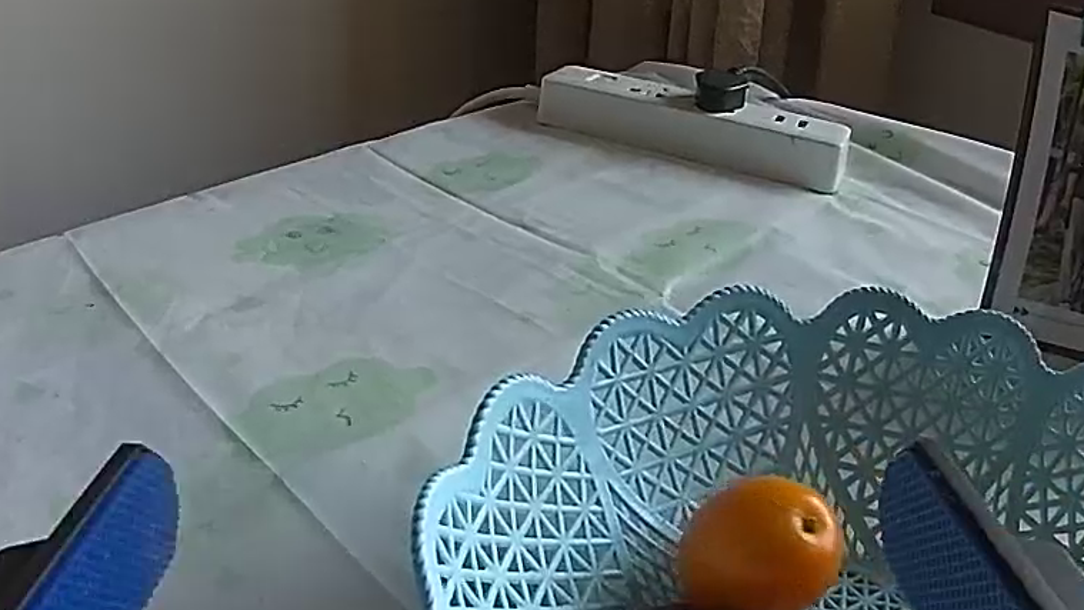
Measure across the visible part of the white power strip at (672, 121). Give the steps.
Real span ≈ 18.9 cm
Edge pixels: (537, 90), (846, 162)
Apparent span = √((846 - 537)² + (162 - 90)²) = 317 px
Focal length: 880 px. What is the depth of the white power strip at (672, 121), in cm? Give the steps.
Distance = focal length · real span / apparent span = 880 · 18.9 / 317 = 52.5 cm
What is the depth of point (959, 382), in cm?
23.5
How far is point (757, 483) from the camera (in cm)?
19.5
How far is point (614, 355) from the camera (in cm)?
22.3
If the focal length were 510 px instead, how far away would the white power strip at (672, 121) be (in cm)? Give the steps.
Distance = focal length · real span / apparent span = 510 · 18.9 / 317 = 30.4 cm
